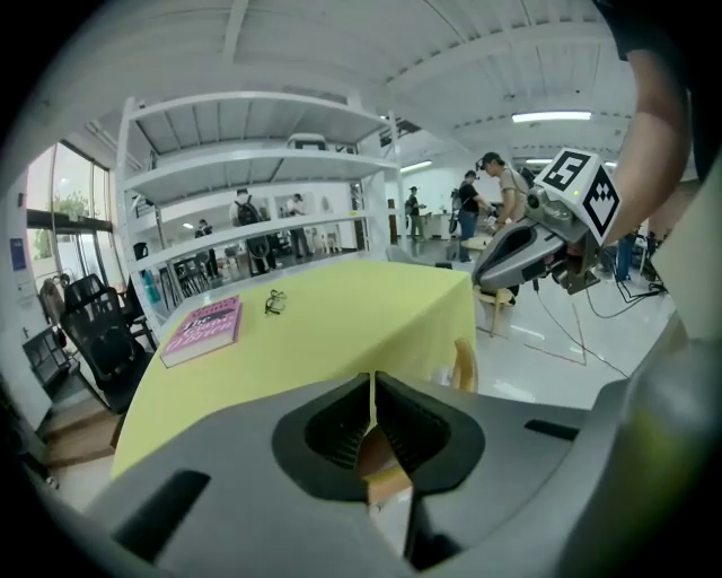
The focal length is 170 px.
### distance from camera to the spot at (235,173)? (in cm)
81.3

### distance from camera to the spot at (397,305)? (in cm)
34.1

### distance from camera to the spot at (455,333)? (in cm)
43.9

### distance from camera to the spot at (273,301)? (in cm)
41.5

